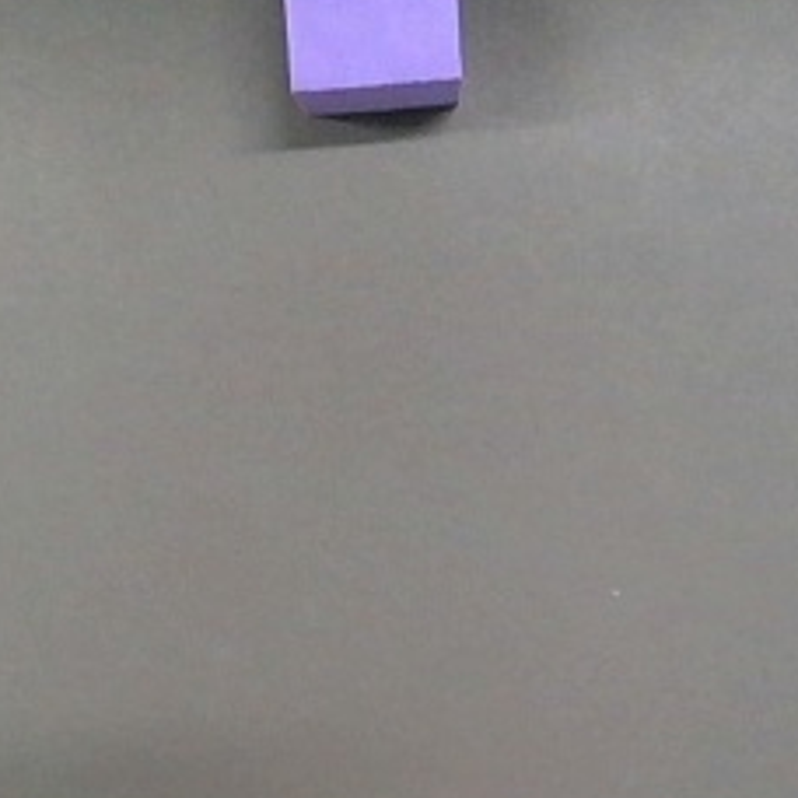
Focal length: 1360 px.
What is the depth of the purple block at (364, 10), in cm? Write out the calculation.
Actual size ≈ 6.1 cm
Endpoints: (285, 17), (456, 3)
Size in the image = √((456 − 285)² + (17 − 3)²) = 172 px
Depth = focal length × actual size / size in the image = 1360 × 6.1 / 172 = 48.2 cm
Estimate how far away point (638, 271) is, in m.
0.549
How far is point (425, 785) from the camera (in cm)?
59.3
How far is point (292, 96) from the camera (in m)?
0.543
